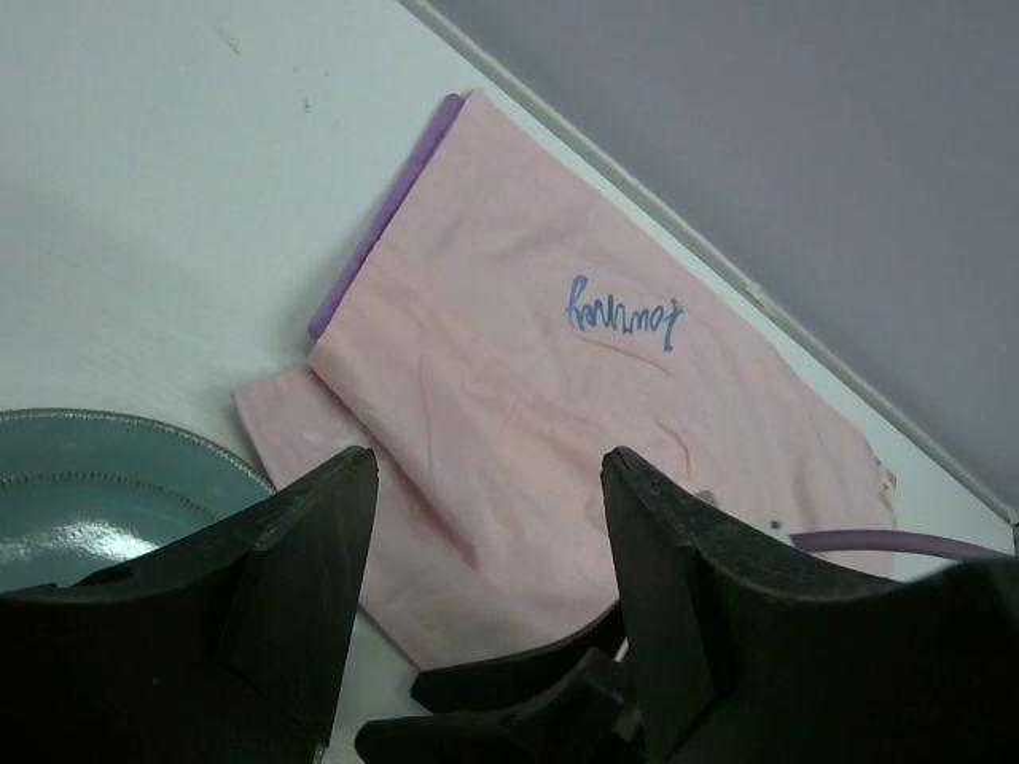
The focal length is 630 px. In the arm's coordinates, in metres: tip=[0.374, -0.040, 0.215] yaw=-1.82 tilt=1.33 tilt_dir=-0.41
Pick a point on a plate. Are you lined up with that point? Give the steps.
Plate: at (101, 486)
Where the gripper would land if lowered vertically: (285, 553)
Error right in the image ≈ -0.082 m
Error up in the image ≈ 0.021 m
Image right, in the arm's axes = (cos(yaw), sin(yaw)) = (cos(-1.82), sin(-1.82)) = (-0.247, -0.969)
Image up, in the arm's axes = (-sin(yaw), cos(yaw)) = (0.969, -0.247)
Move = error right × image right + error up × image up = -0.082 × (-0.247, -0.969) + 0.021 × (0.969, -0.247) = (0.041, 0.074) m
New position = tip + move = (0.374, -0.040) + (0.041, 0.074) = (0.415, 0.034) m
Distance to move = √(0.041² + 0.074²) = 0.085 m
Lined up (within 0.02 m)? 0.085 ≥ 0.02, so no
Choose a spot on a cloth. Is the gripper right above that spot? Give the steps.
Cloth: at (515, 335)
Where the gripper would land if lowered vertically: (285, 553)
Error right in the image ≈ 0.130 m
Error up in the image ≈ 0.154 m
Image right, in the arm's axes = (cos(yaw), sin(yaw)) = (cos(-1.82), sin(-1.82)) = (-0.247, -0.969)
Image up, in the arm's axes = (-sin(yaw), cos(yaw)) = (0.969, -0.247)
Move = error right × image right + error up × image up = 0.130 × (-0.247, -0.969) + 0.154 × (0.969, -0.247) = (0.117, -0.164) m
New position = tip + move = (0.374, -0.040) + (0.117, -0.164) = (0.491, -0.204) m
Distance to move = √(0.117² + (-0.164)²) = 0.201 m
Lined up (within 0.02 m)? 0.201 ≥ 0.02, so no
